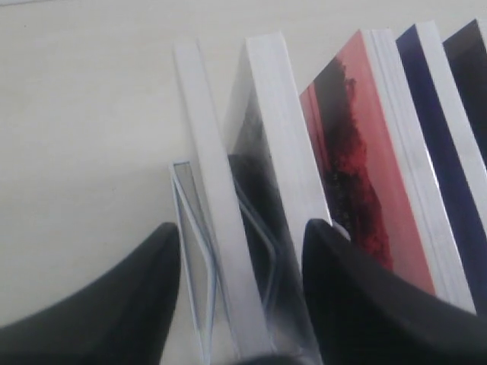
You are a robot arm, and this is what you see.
1. Distance, please: fingertips to the blue book seen at column 455, row 155. I need it in cm. Just the number.
12.2
